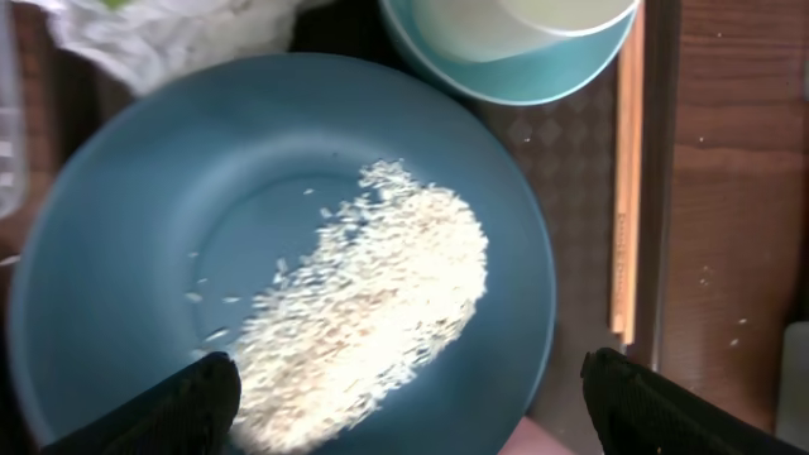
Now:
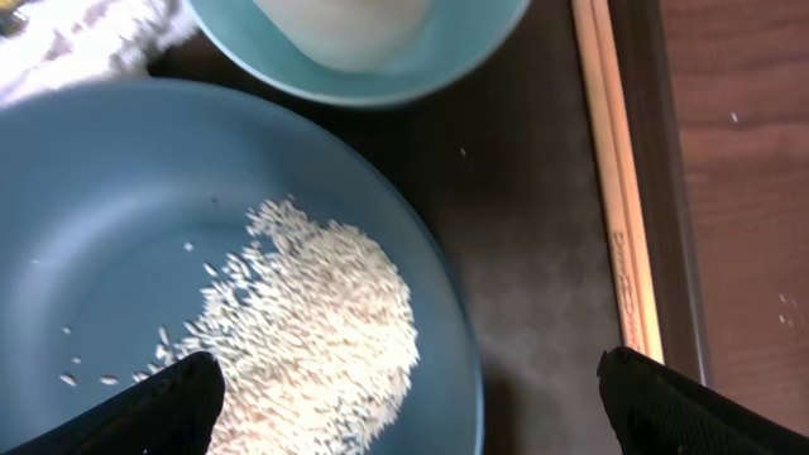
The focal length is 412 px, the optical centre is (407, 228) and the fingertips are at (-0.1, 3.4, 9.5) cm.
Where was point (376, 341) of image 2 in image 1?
[455, 279]
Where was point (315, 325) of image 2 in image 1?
[410, 263]
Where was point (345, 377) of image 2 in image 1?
[428, 304]
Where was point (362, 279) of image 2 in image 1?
[451, 231]
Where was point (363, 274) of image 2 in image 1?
[453, 227]
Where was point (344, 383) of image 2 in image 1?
[426, 309]
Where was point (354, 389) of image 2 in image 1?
[432, 314]
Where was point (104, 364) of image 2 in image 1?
[227, 285]
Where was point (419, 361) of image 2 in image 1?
[484, 294]
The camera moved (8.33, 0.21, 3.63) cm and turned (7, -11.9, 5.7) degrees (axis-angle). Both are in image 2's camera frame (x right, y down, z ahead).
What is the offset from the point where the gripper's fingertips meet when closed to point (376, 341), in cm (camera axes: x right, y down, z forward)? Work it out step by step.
In image 1: (455, 279)
Lens distortion: small
Without the rotation = (455, 279) rotated by (-7, 11.9, -5.7) degrees = (555, 325)
Disparity in x = 555 - 376 = 179 px
Pixels from centre = 555 - 407 = 148 px
Depth = (focal length * move right - pixels from centre * move ahead) / disparity = (412 * 8.33 - 148 * 3.63) / 179 = (3431.96 - 537.24) / 179 = 2894.72 / 179 = 16.2 cm
Right of the camera = (x - centre x) * depth / focal length = (376 - 407) * 16.2 / 412 = -1.2 cm
Down from the camera = (y - centre y) * depth / focal length = (341 - 228) * 16.2 / 412 = 4.4 cm
From the fingertips = (right, down, depth) - fingertips = (-1.2, 4.4, 16.2) - (-0.1, 3.4, 9.5) = (-1.1, 1.0, 6.7) cm
Would the fingertips close on that exact spot? no
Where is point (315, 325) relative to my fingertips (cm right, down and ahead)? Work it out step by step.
In image 1: (410, 263)
Lens distortion: small
Without the rotation = (410, 263) rotated by (-7, 11.9, -5.7) degrees = (504, 311)
Disparity in x = 504 - 315 = 189 px
Pixels from centre = 504 - 407 = 97 px
Depth = (focal length * move right - pixels from centre * move ahead) / disparity = (412 * 8.33 - 97 * 3.63) / 189 = (3431.96 - 352.11) / 189 = 3079.85 / 189 = 16.3 cm
Right of the camera = (x - centre x) * depth / focal length = (315 - 407) * 16.3 / 412 = -3.6 cm
Down from the camera = (y - centre y) * depth / focal length = (325 - 228) * 16.3 / 412 = 3.8 cm
From the fingertips = (right, down, depth) - fingertips = (-3.6, 3.8, 16.3) - (-0.1, 3.4, 9.5) = (-3.5, 0.4, 6.8) cm
Would the fingertips close on that exact spot? no
